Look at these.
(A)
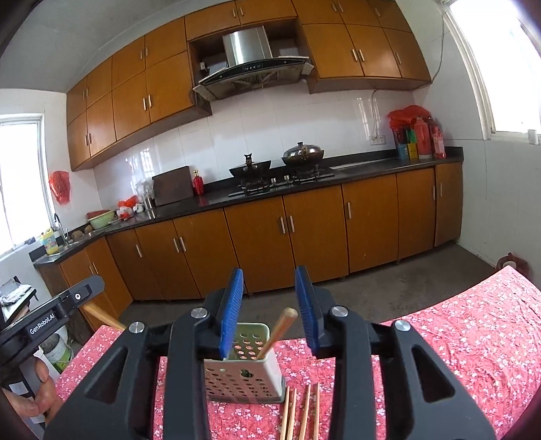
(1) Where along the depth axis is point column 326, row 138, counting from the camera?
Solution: 173 centimetres
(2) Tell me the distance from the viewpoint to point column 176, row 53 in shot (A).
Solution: 119 centimetres
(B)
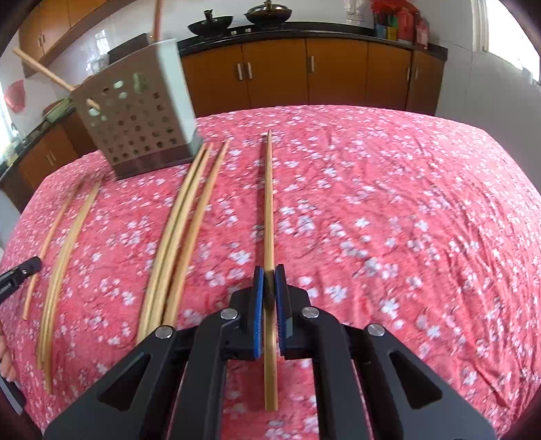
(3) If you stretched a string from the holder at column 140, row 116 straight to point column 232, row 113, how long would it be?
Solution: 17 centimetres
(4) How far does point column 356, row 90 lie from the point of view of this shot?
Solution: 116 centimetres
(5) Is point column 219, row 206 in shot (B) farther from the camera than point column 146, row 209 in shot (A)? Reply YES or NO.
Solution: NO
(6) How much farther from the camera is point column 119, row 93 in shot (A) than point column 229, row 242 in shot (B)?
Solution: 112 centimetres
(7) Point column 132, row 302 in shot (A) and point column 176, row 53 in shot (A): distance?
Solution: 227 centimetres
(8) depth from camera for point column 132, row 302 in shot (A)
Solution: 163 centimetres
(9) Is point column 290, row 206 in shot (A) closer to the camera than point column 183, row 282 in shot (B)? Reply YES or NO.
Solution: NO
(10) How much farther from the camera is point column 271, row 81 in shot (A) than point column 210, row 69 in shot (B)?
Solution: 47 centimetres
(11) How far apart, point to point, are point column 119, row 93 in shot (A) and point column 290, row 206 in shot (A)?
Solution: 181 centimetres
